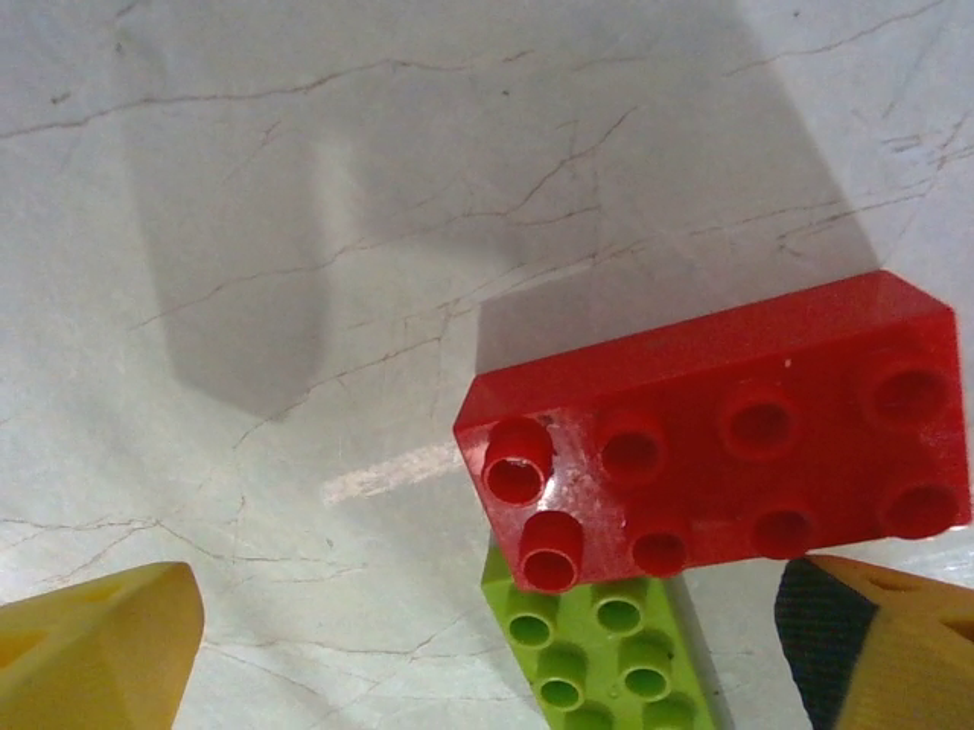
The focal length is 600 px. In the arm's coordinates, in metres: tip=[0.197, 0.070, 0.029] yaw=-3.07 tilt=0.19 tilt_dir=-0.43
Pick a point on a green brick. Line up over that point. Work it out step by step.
Green brick: at (609, 656)
Spot straight below the gripper: (493, 575)
Error right in the picture ≈ 0.020 m
Error up in the picture ≈ -0.026 m
Picture right, in the arm's axes = (cos(yaw), sin(yaw)) = (cos(-3.07), sin(-3.07)) = (-0.997, -0.072)
Picture up, in the arm's axes = (-sin(yaw), cos(yaw)) = (0.072, -0.997)
Move = error right × picture right + error up × picture up = 0.020 × (-0.997, -0.072) + (-0.026) × (0.072, -0.997) = (-0.022, 0.024) m
New position = tip + move = (0.197, 0.070) + (-0.022, 0.024) = (0.175, 0.094) m
Length of the move = √((-0.022)² + 0.024²) = 0.033 m
Lined up to begin with (within 0.02 m)? 0.033 ≥ 0.02, so no
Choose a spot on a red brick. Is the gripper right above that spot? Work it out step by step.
Red brick: at (716, 458)
Spot straight below the gripper: (493, 575)
Error right in the picture ≈ 0.031 m
Error up in the picture ≈ 0.026 m
Picture right, in the arm's axes = (cos(yaw), sin(yaw)) = (cos(-3.07), sin(-3.07)) = (-0.997, -0.072)
Picture up, in the arm's axes = (-sin(yaw), cos(yaw)) = (0.072, -0.997)
Move = error right × picture right + error up × picture up = 0.031 × (-0.997, -0.072) + 0.026 × (0.072, -0.997) = (-0.029, -0.028) m
New position = tip + move = (0.197, 0.070) + (-0.029, -0.028) = (0.168, 0.042) m
Length of the move = √((-0.029)² + (-0.028)²) = 0.040 m
Lined up (within 0.02 m)? 0.040 ≥ 0.02, so no
